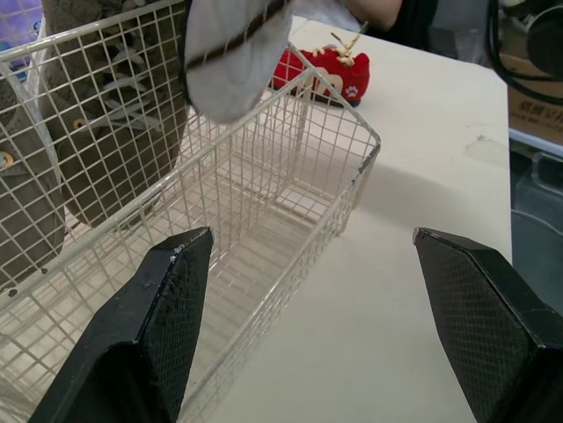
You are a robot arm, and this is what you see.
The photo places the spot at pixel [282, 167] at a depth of 38 cm.
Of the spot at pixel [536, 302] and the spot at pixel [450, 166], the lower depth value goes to the spot at pixel [536, 302].
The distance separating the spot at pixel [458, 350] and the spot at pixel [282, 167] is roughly 32 cm.
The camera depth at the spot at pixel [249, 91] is 21 cm.
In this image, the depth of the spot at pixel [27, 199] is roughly 20 cm.
